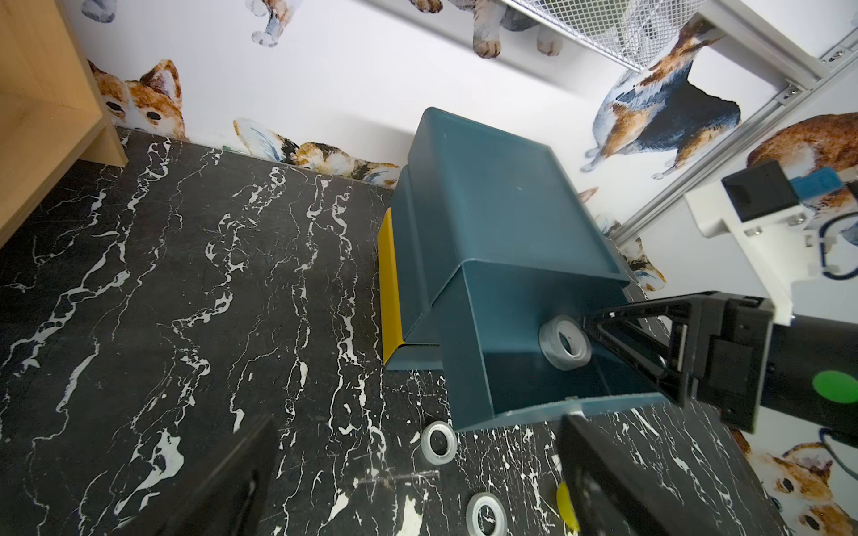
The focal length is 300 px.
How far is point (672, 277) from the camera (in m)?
0.718
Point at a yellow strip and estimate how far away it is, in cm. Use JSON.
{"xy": [391, 317], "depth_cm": 36.7}
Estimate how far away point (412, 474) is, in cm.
33.1
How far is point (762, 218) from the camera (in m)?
0.197
